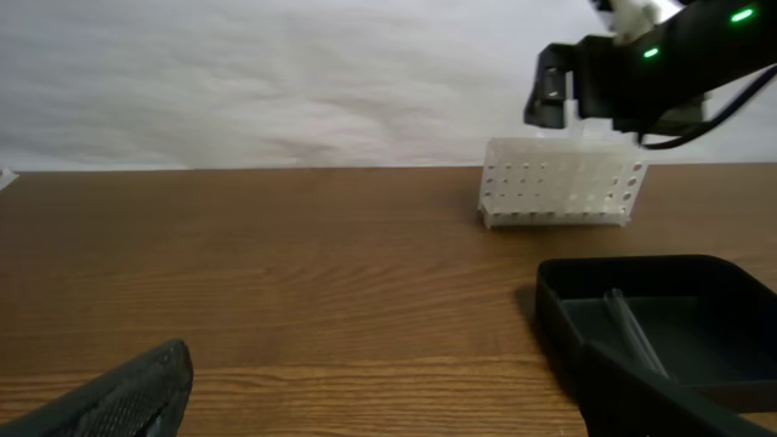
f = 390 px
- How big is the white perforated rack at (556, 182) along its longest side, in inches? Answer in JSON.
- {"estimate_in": 7.4}
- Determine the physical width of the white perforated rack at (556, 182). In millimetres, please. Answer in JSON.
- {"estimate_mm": 102}
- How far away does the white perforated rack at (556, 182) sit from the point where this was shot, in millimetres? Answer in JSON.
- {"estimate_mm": 457}
